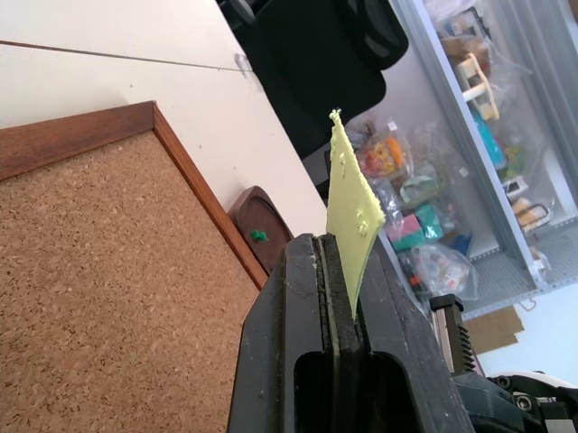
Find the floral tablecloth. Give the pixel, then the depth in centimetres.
I can't find the floral tablecloth in this picture.
How far does the camera sit from the point at (x=381, y=318)? No need to be exact.
6 centimeters
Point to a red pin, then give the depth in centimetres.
I don't see a red pin.
Find a small green pin. Give the pixel, then the depth in centimetres.
(x=259, y=236), 30 centimeters
